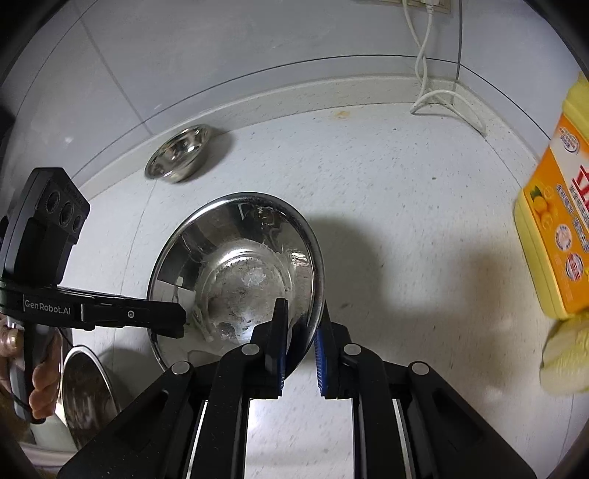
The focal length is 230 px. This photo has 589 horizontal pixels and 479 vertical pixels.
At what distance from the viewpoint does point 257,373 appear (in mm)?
75

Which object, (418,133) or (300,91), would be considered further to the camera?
(300,91)

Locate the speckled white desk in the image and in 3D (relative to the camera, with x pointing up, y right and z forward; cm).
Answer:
(405, 221), at (2.9, 12.2, 23.1)

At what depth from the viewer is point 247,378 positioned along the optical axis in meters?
0.071

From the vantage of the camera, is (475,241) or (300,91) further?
(300,91)

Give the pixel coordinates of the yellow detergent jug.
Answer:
[560, 236]

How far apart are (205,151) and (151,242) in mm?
169

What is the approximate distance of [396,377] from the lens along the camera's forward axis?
6.8 centimetres

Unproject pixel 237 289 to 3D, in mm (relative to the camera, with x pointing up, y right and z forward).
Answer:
(-33, -47, 176)

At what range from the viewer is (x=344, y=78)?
302 millimetres

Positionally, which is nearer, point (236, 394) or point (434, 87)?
point (236, 394)

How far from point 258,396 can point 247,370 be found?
12 millimetres

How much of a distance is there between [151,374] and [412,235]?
359 mm

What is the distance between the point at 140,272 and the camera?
283 mm

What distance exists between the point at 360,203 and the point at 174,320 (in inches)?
8.78

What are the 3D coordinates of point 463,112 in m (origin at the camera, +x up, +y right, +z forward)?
(0.244, 0.301, 0.267)

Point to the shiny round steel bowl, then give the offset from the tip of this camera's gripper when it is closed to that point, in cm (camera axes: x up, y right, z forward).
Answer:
(236,275), offset (1.4, -5.0, 5.0)

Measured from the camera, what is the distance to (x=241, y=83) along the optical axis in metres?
0.311

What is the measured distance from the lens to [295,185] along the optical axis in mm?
281

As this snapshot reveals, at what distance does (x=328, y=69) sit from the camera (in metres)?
0.295
